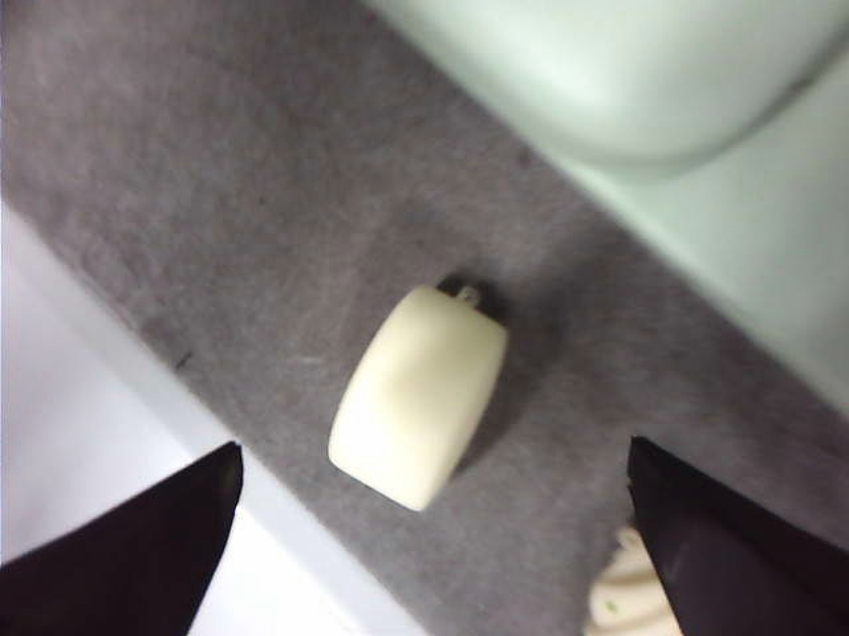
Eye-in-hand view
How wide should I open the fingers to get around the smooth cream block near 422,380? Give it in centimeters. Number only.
3.6

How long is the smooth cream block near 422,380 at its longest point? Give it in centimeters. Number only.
6.0

